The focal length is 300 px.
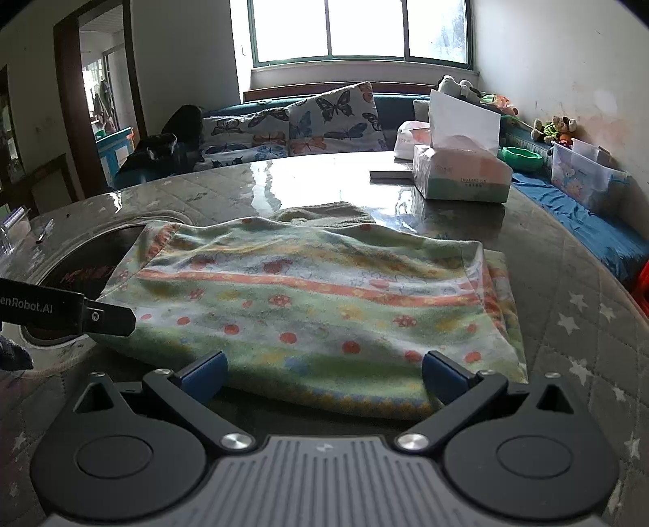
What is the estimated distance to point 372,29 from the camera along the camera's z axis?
2.008 metres

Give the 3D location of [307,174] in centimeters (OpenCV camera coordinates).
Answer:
(-2.6, -17.2, 46.4)

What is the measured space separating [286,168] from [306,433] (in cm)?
45.7

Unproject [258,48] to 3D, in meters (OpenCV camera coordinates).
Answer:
(-0.592, -2.127, 2.111)

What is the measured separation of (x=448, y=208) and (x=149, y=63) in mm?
2373

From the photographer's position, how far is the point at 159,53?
1.460m

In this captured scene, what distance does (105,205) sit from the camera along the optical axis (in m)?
0.494

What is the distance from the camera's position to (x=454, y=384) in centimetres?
9.9

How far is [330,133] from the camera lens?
170.6 cm

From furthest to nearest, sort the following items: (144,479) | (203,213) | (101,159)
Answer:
(101,159)
(203,213)
(144,479)

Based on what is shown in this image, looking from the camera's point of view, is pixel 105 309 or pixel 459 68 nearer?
pixel 105 309

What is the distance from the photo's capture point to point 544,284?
0.723ft

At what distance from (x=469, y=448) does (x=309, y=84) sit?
2.431 m

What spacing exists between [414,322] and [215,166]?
1.737 metres

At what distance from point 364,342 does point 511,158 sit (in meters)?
1.801

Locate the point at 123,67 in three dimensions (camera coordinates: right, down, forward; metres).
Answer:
(-2.783, -2.986, 2.686)

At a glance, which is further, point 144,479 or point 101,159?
point 101,159

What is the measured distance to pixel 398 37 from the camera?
6.717ft

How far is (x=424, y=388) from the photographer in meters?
0.146

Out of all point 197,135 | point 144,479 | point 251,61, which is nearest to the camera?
point 144,479

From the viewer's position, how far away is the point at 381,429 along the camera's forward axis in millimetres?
142

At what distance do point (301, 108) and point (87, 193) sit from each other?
7.005 feet

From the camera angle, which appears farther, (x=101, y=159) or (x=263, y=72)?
(x=101, y=159)
